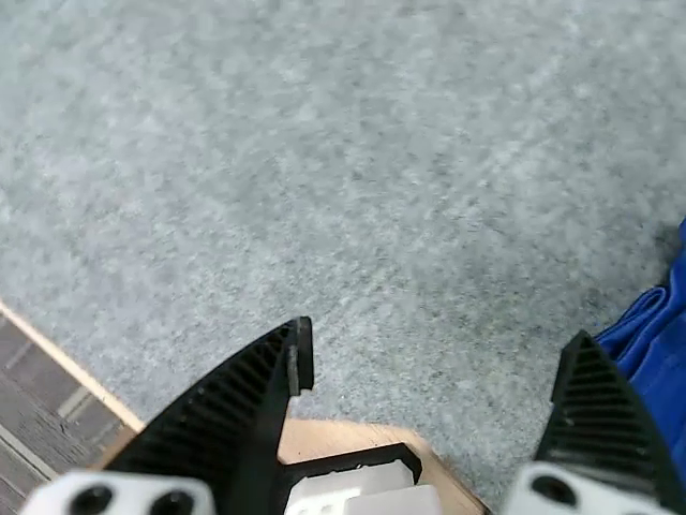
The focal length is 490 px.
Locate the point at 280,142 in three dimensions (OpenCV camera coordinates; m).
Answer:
(-0.020, -0.045, 0.197)

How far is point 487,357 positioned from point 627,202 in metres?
0.084

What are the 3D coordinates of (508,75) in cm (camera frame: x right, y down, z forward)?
(6.8, -6.7, 18.6)

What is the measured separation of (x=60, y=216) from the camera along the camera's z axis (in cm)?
20.9

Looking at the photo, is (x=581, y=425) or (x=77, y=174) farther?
(x=77, y=174)

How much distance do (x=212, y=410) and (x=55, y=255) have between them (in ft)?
0.511

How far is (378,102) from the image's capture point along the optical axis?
0.626ft

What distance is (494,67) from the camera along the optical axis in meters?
0.185

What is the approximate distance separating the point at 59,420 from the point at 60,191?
3.426 feet

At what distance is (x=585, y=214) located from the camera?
7.72 inches

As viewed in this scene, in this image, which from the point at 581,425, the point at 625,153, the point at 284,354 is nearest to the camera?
the point at 581,425

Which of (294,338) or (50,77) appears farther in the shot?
(50,77)

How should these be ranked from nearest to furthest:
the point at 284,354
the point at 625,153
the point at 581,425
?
the point at 581,425
the point at 284,354
the point at 625,153

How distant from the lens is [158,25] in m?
0.189

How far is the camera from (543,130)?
19.0cm

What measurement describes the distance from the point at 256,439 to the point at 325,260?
4.66 inches

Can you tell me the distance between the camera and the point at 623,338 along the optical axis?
0.205m

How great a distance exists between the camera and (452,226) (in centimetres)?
20.0

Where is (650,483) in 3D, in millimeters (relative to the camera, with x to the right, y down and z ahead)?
(50, 36, 76)

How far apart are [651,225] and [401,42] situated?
123 mm

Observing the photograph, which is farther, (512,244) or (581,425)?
(512,244)

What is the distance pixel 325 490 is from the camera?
217mm

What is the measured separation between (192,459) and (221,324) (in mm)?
135
